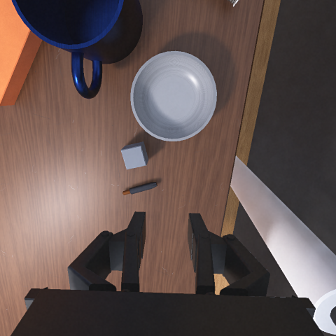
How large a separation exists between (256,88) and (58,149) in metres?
1.082

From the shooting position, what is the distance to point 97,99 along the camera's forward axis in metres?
0.261

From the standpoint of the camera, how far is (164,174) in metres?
0.288

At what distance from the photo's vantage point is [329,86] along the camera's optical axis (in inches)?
25.30

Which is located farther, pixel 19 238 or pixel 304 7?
pixel 304 7

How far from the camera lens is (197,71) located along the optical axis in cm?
23.7

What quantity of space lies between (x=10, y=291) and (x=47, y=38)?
396mm

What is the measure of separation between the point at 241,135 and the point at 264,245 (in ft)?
1.818

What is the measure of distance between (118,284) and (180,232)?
136 mm

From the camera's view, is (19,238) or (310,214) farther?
(310,214)

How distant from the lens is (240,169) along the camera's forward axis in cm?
79.0

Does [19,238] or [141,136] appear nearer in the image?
[141,136]

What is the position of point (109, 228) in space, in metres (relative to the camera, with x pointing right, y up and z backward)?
(-0.084, -0.085, -0.316)

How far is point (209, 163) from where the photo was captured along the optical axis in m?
0.282

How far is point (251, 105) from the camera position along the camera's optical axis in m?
1.146

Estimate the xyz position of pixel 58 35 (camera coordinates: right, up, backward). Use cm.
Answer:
(-10.3, 12.4, -20.8)

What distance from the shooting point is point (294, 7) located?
0.874 meters
